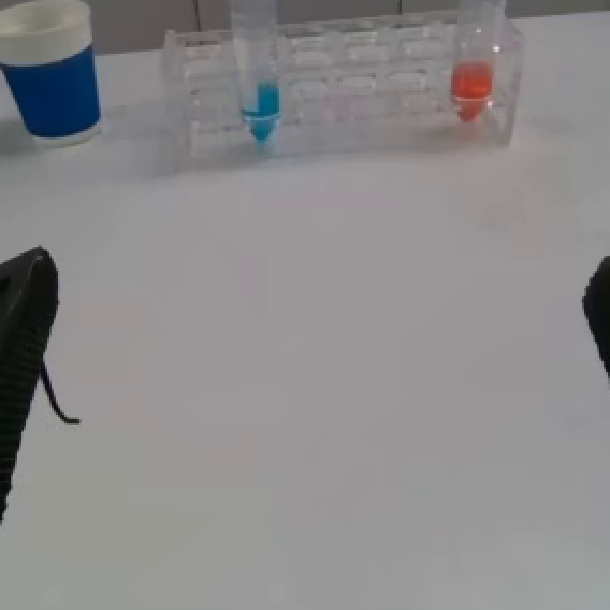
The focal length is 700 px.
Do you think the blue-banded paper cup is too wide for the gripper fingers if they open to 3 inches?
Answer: No
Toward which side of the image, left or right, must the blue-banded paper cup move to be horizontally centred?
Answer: right
